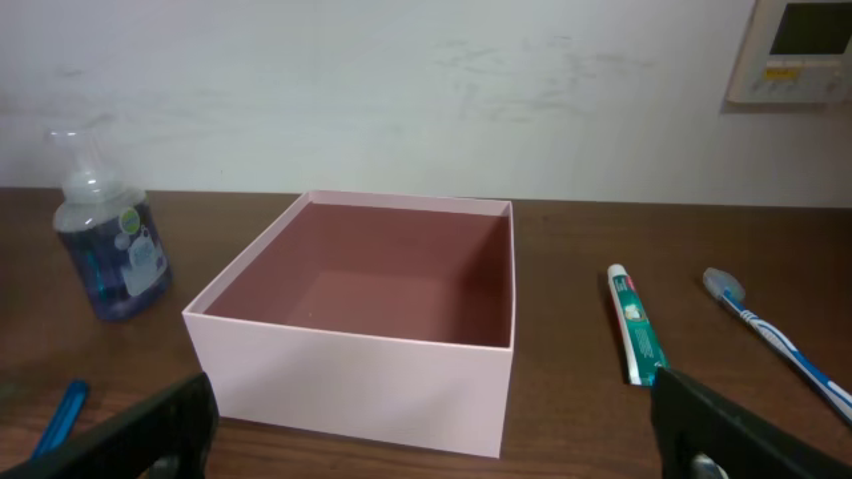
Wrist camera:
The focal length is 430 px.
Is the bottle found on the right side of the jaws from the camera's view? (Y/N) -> N
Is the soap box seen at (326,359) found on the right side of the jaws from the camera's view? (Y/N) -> N
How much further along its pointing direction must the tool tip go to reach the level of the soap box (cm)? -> 12.1
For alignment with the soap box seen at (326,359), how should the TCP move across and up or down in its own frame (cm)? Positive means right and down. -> (-5.5, 9.3)
